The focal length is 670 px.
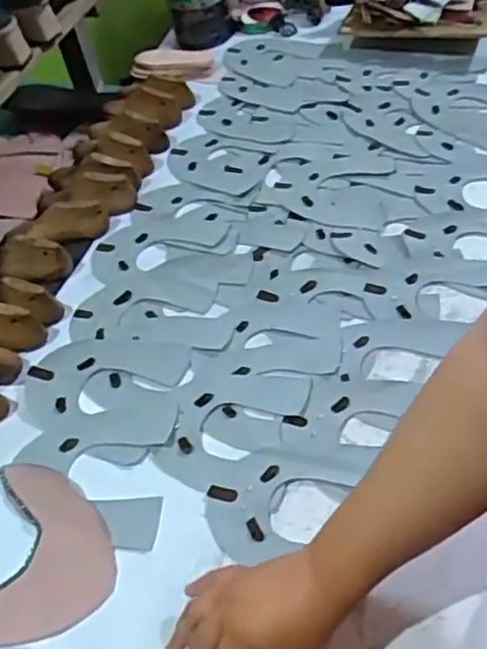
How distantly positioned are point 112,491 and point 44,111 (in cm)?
95.2

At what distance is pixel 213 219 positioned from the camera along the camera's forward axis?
928mm

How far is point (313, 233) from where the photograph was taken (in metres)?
0.875

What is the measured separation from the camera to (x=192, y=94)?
1.115 m

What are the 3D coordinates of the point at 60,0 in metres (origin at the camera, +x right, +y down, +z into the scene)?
(-0.319, -0.569, 1.195)

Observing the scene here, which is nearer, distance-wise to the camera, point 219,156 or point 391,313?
point 391,313

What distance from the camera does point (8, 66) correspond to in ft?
3.531

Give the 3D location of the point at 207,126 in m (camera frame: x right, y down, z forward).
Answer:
(-0.056, -0.316, 1.069)

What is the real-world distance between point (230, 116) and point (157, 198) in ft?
0.712

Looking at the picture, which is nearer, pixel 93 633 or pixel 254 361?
pixel 93 633

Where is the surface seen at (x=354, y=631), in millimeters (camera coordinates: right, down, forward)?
(92, 252, 556)

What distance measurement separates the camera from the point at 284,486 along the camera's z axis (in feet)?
2.154

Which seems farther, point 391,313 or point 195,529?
point 391,313

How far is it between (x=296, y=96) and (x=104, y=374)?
0.576 m

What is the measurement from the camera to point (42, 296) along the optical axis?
0.833 m

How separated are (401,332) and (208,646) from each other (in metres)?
0.391

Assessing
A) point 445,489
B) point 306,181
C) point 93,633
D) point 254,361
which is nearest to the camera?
point 445,489

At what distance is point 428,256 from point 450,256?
0.027 meters

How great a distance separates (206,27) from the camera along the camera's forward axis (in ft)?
3.903

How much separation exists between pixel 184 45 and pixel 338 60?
0.289 m

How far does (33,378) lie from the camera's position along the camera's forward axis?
79.0 cm

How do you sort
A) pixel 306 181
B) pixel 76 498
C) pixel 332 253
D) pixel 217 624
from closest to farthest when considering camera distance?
pixel 217 624 < pixel 76 498 < pixel 332 253 < pixel 306 181

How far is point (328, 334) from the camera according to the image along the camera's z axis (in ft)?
2.531
